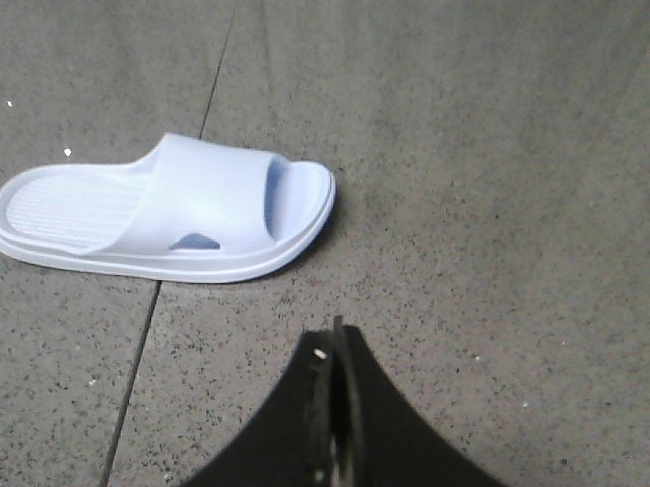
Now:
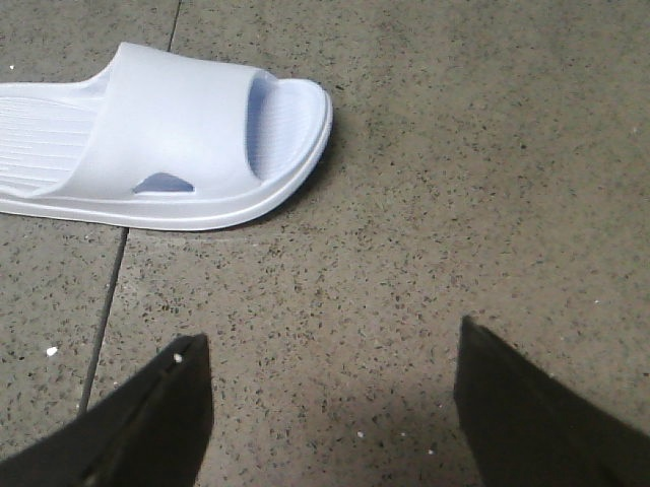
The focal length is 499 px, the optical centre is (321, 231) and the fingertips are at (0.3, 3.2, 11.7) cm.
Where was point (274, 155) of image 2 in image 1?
[287, 221]
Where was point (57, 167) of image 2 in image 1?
[106, 230]
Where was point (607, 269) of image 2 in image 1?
[572, 316]
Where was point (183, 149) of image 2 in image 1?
[213, 216]
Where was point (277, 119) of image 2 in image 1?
[290, 192]
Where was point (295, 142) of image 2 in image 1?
[304, 210]
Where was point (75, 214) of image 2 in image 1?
[118, 269]
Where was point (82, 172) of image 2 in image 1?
[129, 233]
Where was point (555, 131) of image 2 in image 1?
[523, 204]
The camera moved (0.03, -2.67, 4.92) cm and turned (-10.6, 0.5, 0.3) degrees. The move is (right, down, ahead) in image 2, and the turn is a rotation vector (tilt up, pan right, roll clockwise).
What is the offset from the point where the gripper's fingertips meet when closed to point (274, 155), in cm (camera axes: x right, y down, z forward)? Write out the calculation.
In image 1: (287, 221)
Lens distortion: small
Corrected for the turn = (287, 221) rotated by (10.6, -0.5, -0.3) degrees = (282, 127)
Shift in y = 127 - 155 = -28 px
Pixels from centre = 127 - 231 = -104 px
Depth = (focal length · move down - pixels from centre · move ahead) / shift = (499 · (-2.67) - (-104) · 4.92) / (-28) = (-1332.33 - (-511.68)) / (-28) = -820.65 / (-28) = 29.3 cm
Right of the camera = (x - centre x) · depth / focal length = (274 - 321) · 29.3 / 499 = -2.8 cm
Down from the camera = (y - centre y) · depth / focal length = (155 - 231) · 29.3 / 499 = -4.5 cm
From the fingertips = (right, down, depth) - fingertips = (-2.8, -4.5, 29.3) - (0.3, 3.2, 11.7) = (-3.1, -7.7, 17.6) cm
Between the fingers? no
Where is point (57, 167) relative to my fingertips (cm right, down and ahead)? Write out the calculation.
In image 1: (106, 230)
Lens distortion: small
Corrected for the turn = (106, 230) rotated by (10.6, -0.5, -0.3) degrees = (97, 138)
Shift in x = 97 - 57 = 40 px
Pixels from centre = 97 - 321 = -224 px
Depth = (focal length · move right - pixels from centre · move ahead) / shift = (499 · 0.03 - (-224) · 4.92) / 40 = (14.97 - (-1102.08)) / 40 = 1117.05 / 40 = 27.9 cm
Right of the camera = (x - centre x) · depth / focal length = (57 - 321) · 27.9 / 499 = -14.8 cm
Down from the camera = (y - centre y) · depth / focal length = (167 - 231) · 27.9 / 499 = -3.6 cm
From the fingertips = (right, down, depth) - fingertips = (-14.8, -3.6, 27.9) - (0.3, 3.2, 11.7) = (-15.1, -6.8, 16.2) cm
Between the fingers? no
